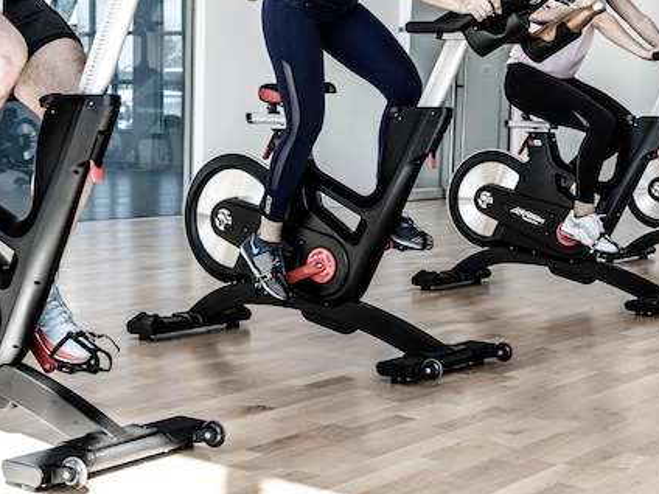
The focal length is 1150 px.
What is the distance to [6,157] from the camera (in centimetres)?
630

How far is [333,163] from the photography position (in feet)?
26.7

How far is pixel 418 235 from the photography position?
321 centimetres

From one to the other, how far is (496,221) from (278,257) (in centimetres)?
163

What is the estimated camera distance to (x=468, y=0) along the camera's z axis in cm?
256

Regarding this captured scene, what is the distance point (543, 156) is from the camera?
4447 mm

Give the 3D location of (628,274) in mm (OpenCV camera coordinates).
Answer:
(1076, 98, 4156)

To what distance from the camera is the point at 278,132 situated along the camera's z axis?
374cm

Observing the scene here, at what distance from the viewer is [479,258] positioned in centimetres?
455

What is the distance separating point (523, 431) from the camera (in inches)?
94.0

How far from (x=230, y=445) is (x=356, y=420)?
34 cm

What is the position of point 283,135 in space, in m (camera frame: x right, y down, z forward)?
(-0.12, -0.30, 3.05)

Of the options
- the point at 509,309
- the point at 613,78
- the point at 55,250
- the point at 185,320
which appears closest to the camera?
the point at 55,250

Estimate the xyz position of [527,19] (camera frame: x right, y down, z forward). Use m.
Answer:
(0.44, -0.51, 2.58)

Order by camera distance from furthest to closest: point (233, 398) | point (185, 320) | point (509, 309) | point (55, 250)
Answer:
point (509, 309) > point (185, 320) > point (233, 398) > point (55, 250)

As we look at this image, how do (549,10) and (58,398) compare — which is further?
(549,10)

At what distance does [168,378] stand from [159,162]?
14.8 ft

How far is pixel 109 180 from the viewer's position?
6.97 metres

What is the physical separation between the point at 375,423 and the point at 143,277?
7.28 feet

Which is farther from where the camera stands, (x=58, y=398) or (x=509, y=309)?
(x=509, y=309)

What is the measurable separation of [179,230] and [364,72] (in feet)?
11.4

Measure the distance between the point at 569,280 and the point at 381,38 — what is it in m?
1.98

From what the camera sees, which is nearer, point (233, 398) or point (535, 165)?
point (233, 398)
